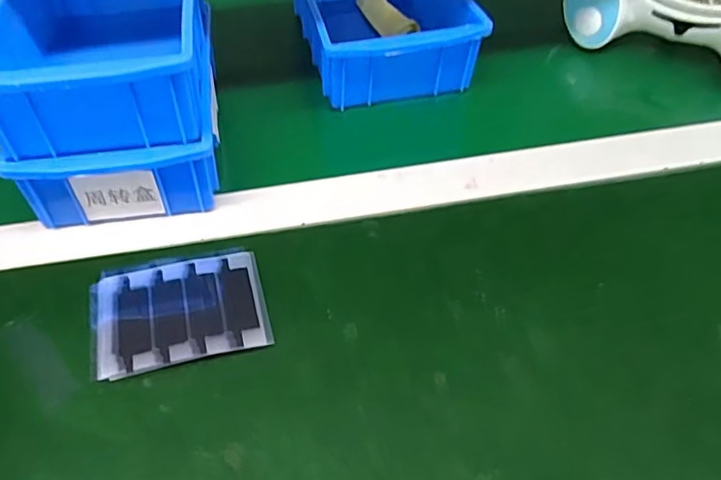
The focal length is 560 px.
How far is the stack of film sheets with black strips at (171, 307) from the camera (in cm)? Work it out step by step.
Edge pixels: (92, 335), (263, 295)
Real size ≈ 10.8 cm
Apparent size = √((263 - 92)² + (335 - 295)²) = 176 px
Depth = focal length × real size / apparent size = 560 × 10.8 / 176 = 34.4 cm
